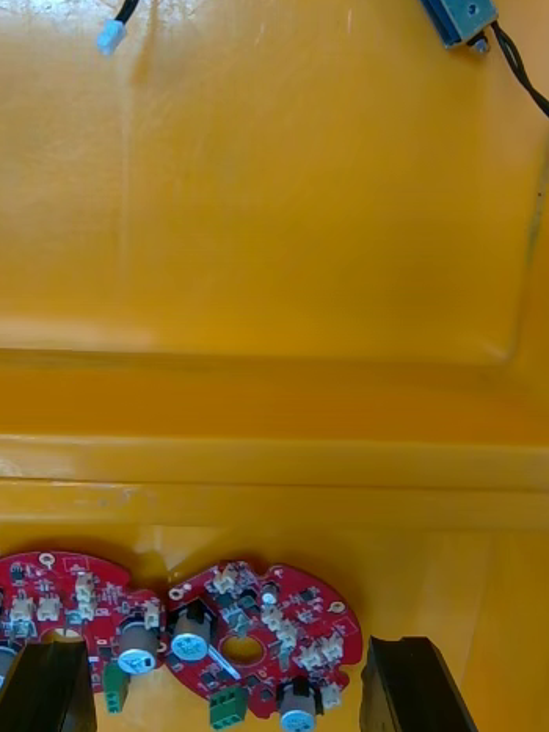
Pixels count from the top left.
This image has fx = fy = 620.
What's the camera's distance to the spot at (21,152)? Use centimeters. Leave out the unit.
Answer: 20.7
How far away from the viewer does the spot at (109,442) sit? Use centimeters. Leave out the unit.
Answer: 17.6
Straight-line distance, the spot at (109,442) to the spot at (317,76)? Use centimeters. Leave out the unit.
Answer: 14.1
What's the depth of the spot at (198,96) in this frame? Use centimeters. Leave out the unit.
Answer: 20.8
